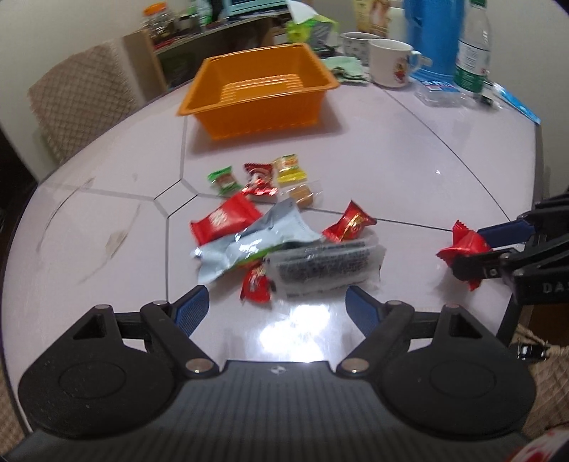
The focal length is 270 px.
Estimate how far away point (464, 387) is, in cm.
4.2
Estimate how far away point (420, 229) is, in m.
0.24
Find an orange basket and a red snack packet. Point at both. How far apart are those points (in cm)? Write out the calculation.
Orange basket: pixel (279, 95), depth ~ 29.8 cm
Red snack packet: pixel (235, 214), depth ~ 24.1 cm
Difference in the image plane ~ 15.4 cm
Depth difference = 29.8 - 24.1 = 5.7 cm
Total distance = sqrt(difference in the image plane**2 + depth difference**2) = sqrt(15.4**2 + 5.7**2) = 16.4 cm
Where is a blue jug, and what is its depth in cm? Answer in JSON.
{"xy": [431, 31], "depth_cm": 34.8}
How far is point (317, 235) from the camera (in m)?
0.24
